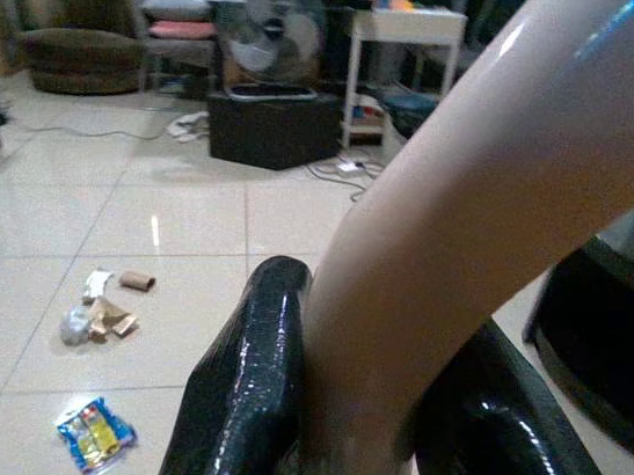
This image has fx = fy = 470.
For this image, determine the depth of point (36, 334).
About 43.4 in.
For this image, determine the depth of the cardboard roll near (133, 280).
About 49.7 in.
For this image, determine the depth of point (385, 463).
About 2.9 in.
For this image, determine the depth of point (65, 421).
About 36.0 in.
For this image, determine the depth of point (106, 338).
About 43.2 in.
For this image, determine the depth of point (317, 328).
About 2.7 in.
Find out if point (95, 463) is farther than 60 in from the camera
True or false?
False
